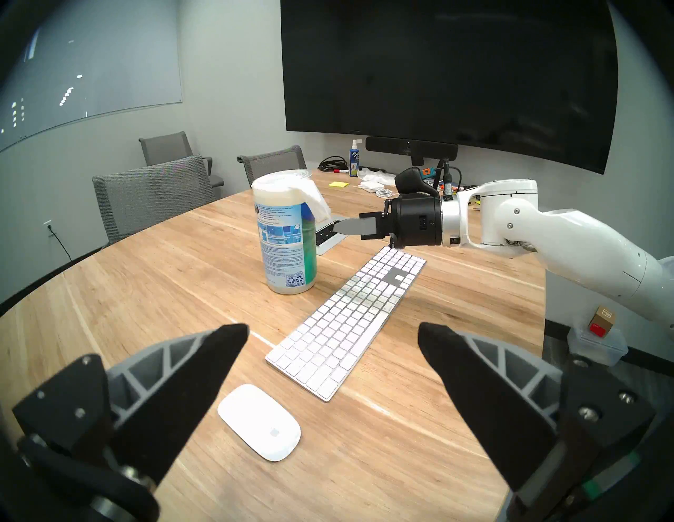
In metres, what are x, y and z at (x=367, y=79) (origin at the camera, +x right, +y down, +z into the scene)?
(0.161, -0.893, 1.181)

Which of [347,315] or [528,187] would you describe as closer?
[528,187]

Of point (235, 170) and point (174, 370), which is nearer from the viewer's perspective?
point (174, 370)

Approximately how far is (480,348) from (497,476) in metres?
0.295

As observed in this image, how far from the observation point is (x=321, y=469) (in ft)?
0.820

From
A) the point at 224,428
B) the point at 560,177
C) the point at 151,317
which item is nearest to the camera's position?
the point at 224,428

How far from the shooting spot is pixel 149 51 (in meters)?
1.705

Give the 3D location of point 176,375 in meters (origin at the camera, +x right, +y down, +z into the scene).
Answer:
(-0.046, 0.033, 0.068)

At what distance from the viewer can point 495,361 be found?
0.072 meters

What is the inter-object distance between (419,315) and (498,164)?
1085 millimetres

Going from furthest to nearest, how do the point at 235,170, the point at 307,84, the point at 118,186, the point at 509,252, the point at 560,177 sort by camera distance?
the point at 235,170
the point at 307,84
the point at 560,177
the point at 118,186
the point at 509,252

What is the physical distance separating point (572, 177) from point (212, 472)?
154.4 centimetres

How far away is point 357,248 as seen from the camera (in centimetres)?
67.1

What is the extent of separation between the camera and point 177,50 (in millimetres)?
1914

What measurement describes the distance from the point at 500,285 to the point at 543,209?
91.6 centimetres

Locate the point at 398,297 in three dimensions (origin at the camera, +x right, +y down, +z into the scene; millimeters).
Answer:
(124, 74, 494)

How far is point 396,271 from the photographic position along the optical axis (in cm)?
56.5

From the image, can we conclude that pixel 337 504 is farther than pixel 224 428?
No

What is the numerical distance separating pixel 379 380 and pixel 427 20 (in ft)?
4.550

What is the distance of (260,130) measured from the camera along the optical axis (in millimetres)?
1832

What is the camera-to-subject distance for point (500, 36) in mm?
817

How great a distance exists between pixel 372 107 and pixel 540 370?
1.428 meters

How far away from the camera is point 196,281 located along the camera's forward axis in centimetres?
54.0
